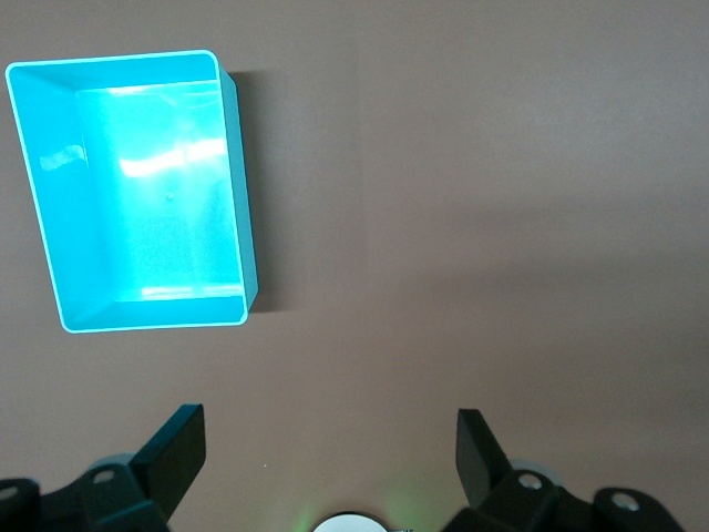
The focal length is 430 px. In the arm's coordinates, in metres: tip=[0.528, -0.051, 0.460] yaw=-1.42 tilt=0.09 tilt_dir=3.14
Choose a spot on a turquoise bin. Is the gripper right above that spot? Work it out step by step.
Turquoise bin: pixel (238, 200)
Spot straight below the gripper: (355, 255)
Offset right in the image ~ -0.145 m
Offset up in the image ~ 0.084 m
Image right, in the arm's axes = (cos(yaw), sin(yaw)) = (cos(-1.42), sin(-1.42)) = (0.150, -0.989)
Image up, in the arm's axes = (-sin(yaw), cos(yaw)) = (0.989, 0.150)
Move = offset right * image right + offset up * image up = -0.145 * (0.150, -0.989) + 0.084 * (0.989, 0.150) = (0.061, 0.156) m
Goal = tip + move = (0.528, -0.051) + (0.061, 0.156) = (0.589, 0.105) m
Distance to move = sqrt(0.061**2 + 0.156**2) = 0.168 m
Lined up (within 0.02 m)? 0.168 >= 0.02, so no
